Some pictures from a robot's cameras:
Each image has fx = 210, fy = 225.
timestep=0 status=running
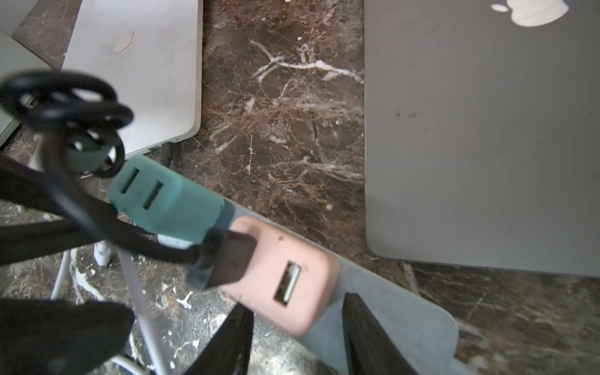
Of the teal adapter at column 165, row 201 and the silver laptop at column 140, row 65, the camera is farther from the silver laptop.
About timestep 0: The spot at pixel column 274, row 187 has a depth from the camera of 16 centimeters.
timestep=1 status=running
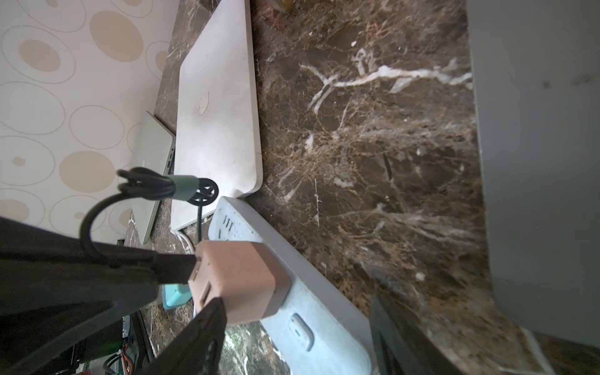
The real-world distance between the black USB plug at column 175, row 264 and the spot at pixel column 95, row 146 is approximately 67 centimeters.
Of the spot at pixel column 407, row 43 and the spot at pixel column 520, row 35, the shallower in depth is the spot at pixel column 520, row 35.
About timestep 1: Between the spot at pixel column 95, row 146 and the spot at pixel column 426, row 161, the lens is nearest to the spot at pixel column 426, row 161.
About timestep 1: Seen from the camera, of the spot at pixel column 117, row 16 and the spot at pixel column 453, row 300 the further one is the spot at pixel column 117, row 16.
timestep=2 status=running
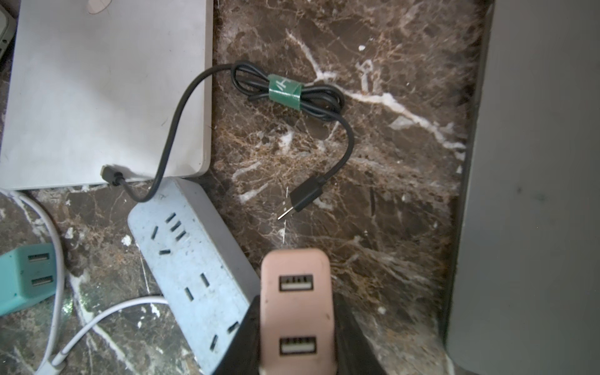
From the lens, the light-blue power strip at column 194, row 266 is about 12 centimeters away.
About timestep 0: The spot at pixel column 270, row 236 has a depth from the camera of 7 centimeters.
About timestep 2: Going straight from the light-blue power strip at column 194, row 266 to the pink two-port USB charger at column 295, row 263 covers 8 centimeters.
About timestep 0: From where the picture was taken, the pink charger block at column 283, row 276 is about 7 centimeters away.
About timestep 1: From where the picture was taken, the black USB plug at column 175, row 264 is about 11 centimeters away.
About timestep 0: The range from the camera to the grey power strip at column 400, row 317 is 10 centimeters.
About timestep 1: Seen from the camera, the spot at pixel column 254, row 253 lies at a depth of 13 centimeters.
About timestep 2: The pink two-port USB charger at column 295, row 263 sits 8 centimeters from the camera.
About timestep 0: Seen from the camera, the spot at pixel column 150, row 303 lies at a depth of 16 centimeters.
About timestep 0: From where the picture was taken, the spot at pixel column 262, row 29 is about 22 centimeters away.
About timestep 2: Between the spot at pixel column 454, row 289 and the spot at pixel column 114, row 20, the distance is 30 centimeters.
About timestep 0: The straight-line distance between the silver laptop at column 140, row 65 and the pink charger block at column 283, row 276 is 28 centimeters.
